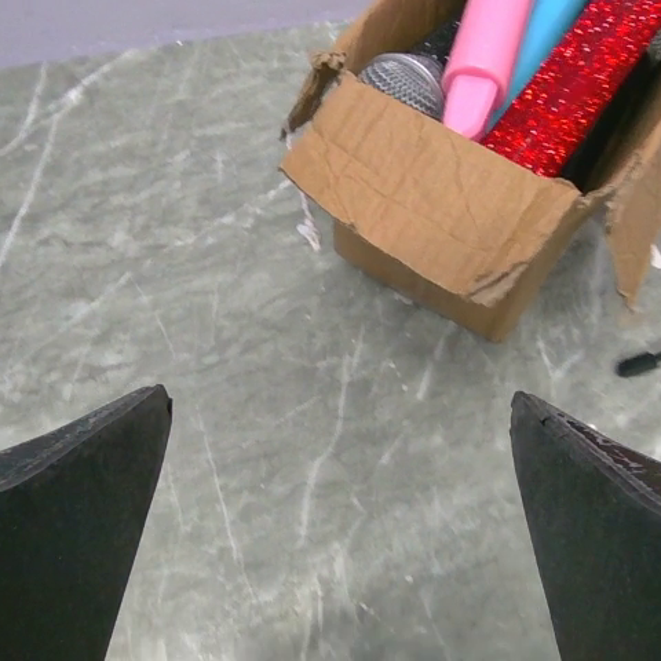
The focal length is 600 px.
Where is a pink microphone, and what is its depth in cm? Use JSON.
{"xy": [478, 72], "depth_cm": 27.4}
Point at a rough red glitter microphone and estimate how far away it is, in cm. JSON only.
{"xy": [540, 131], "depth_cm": 27.4}
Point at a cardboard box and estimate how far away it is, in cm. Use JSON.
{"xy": [455, 223], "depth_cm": 25.5}
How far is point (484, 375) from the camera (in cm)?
35.7
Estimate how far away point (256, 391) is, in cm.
34.5
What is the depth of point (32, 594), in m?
0.089
